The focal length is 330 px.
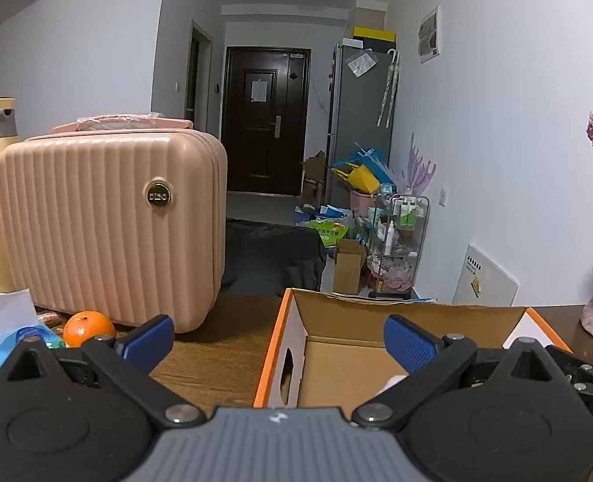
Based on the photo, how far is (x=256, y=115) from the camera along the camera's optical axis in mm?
4399

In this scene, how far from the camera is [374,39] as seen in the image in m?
2.562

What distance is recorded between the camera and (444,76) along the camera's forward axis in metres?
1.642

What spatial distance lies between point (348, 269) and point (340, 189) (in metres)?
1.042

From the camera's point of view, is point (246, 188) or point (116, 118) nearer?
point (116, 118)

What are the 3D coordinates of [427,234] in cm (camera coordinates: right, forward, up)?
(80.3, 191.2, 3.6)

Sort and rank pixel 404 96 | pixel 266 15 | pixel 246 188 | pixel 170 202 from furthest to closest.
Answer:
pixel 246 188 > pixel 266 15 > pixel 404 96 > pixel 170 202

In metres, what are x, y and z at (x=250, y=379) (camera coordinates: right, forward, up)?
(-0.048, 0.326, -0.147)

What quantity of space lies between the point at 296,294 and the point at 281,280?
2.634ft

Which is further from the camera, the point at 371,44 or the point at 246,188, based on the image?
the point at 246,188

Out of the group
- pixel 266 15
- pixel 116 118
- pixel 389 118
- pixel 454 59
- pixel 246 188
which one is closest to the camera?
pixel 116 118

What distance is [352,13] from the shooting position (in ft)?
10.354

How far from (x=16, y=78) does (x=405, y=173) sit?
3723 mm

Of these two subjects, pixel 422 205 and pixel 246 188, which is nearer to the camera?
pixel 422 205

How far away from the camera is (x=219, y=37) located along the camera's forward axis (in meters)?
3.735

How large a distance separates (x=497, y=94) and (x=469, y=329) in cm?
122.3

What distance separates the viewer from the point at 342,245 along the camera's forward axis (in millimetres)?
2218

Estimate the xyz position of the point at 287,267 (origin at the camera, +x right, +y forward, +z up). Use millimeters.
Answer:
(-33, 1172, -92)

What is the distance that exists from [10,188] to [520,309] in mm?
680

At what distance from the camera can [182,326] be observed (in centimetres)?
35.7

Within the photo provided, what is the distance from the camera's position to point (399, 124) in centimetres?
258.2

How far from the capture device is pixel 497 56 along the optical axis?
1.054m

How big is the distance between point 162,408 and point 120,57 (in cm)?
288.4
